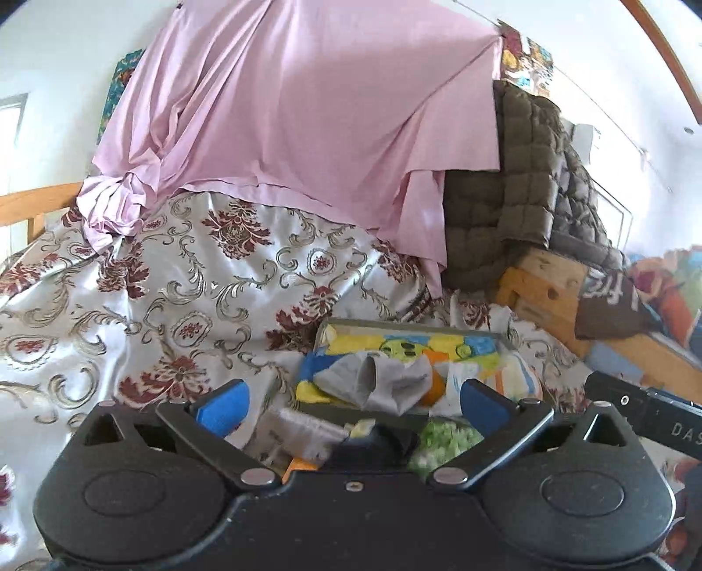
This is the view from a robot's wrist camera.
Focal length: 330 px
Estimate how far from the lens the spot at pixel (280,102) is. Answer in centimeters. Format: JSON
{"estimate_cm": 85.6}
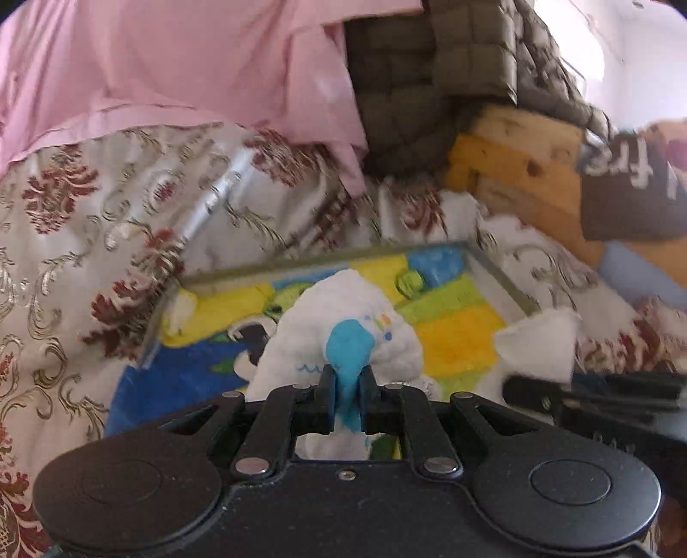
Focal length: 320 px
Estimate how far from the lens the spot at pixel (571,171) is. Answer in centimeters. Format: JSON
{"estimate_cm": 33.3}
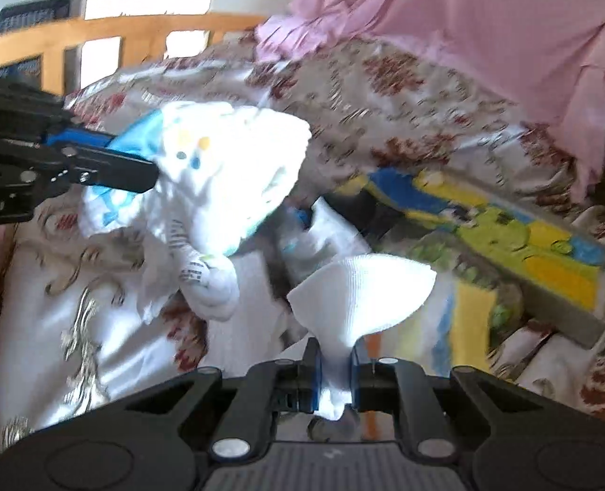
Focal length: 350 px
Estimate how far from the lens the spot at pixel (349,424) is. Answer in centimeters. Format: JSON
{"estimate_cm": 20.1}
